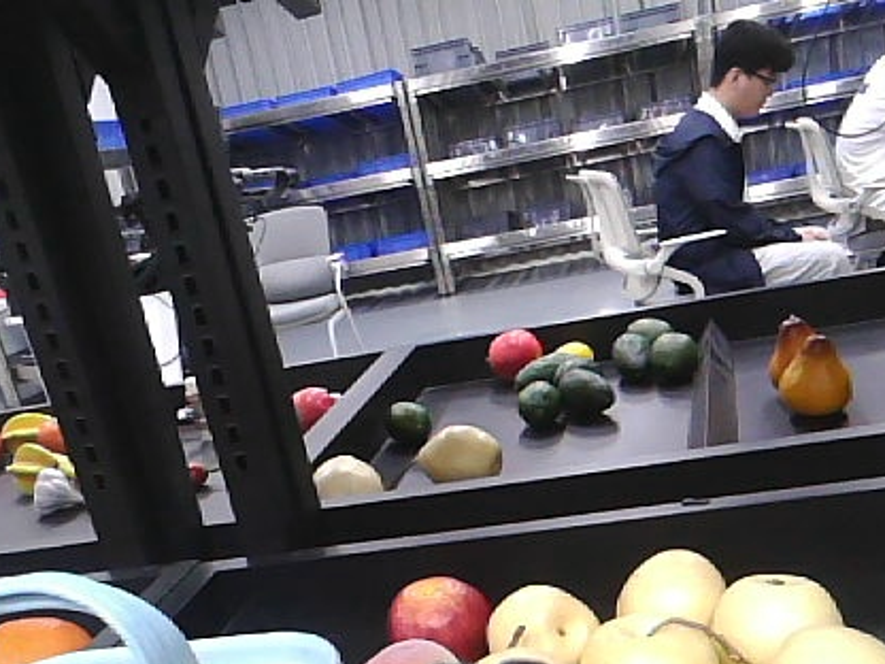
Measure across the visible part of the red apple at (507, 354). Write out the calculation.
Physical size ≈ 7.5 cm
Endpoints: (492, 368), (531, 335)
Size in pixels = √((531 − 492)² + (368 − 335)²) = 51 px
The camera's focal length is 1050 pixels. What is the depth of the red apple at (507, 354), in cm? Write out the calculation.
Distance = focal length × physical size / size in pixels = 1050 × 7.5 / 51 = 154.4 cm
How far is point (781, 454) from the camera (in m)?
0.878
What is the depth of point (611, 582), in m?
0.821
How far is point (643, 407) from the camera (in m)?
1.319
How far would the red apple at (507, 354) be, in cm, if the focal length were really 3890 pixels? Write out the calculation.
Distance = focal length × physical size / size in pixels = 3890 × 7.5 / 51 = 572.1 cm
